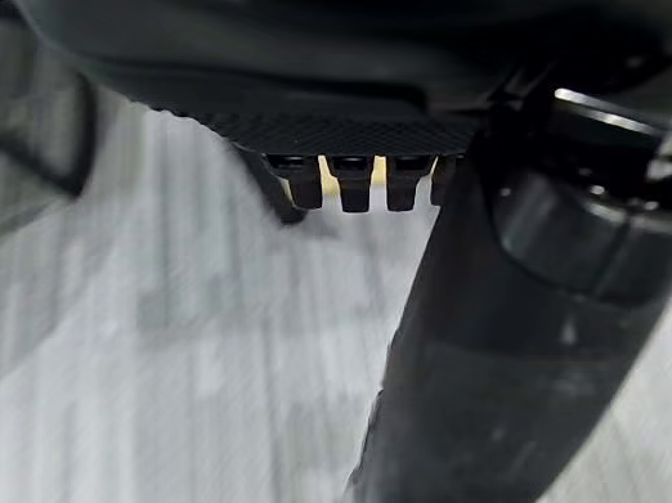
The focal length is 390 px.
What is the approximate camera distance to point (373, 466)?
0.08m

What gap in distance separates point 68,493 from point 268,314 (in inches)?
14.07

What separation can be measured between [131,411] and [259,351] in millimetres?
198

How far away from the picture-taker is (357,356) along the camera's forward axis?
595 millimetres

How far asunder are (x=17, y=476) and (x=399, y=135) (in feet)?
2.59

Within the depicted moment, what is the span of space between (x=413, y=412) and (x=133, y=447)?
663mm

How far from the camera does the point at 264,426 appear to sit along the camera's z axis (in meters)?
0.58

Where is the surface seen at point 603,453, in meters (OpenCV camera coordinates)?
(0.361, 0.274, 0.493)

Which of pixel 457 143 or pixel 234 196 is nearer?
pixel 457 143

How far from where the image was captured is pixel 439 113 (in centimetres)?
5.9

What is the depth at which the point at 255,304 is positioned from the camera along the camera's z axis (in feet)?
2.13

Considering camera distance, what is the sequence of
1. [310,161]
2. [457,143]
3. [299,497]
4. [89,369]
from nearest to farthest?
[457,143]
[310,161]
[299,497]
[89,369]

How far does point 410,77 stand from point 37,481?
782 millimetres

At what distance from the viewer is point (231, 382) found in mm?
611

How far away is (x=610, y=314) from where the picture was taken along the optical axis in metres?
0.04

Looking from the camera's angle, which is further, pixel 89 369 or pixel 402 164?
pixel 89 369

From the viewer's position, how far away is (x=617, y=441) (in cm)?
49.5

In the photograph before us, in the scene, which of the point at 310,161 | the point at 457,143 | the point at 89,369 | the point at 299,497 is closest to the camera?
the point at 457,143

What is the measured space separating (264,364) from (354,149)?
57.5 centimetres

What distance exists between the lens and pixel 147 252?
713 millimetres

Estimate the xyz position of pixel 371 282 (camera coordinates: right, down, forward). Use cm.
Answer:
(5.9, 5.1, 63.2)

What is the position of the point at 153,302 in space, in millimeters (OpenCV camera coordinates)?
(-292, 84, 677)

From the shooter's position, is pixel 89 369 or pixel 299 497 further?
pixel 89 369
